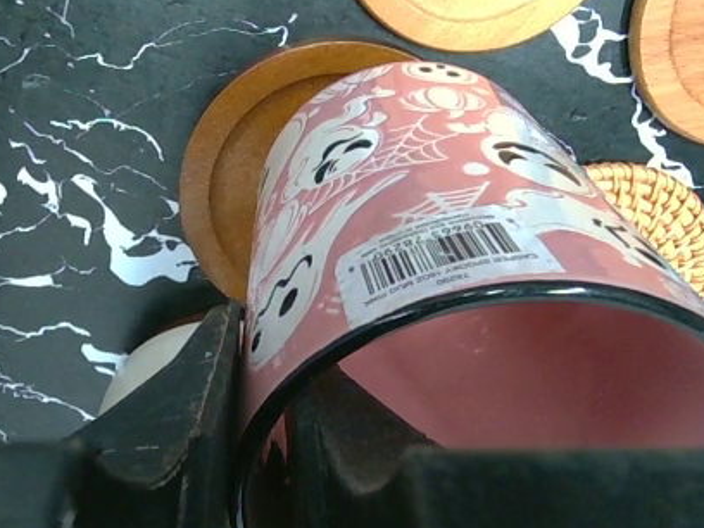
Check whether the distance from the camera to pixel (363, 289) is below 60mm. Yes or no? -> No.
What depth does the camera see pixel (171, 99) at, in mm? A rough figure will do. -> Approximately 224mm.
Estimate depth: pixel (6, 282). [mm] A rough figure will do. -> The depth is 249mm.
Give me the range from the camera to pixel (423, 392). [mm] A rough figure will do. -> Its depth is about 170mm.
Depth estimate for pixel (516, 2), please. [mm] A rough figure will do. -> Depth: 215mm.
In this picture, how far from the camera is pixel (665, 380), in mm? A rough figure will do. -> Depth: 130mm.
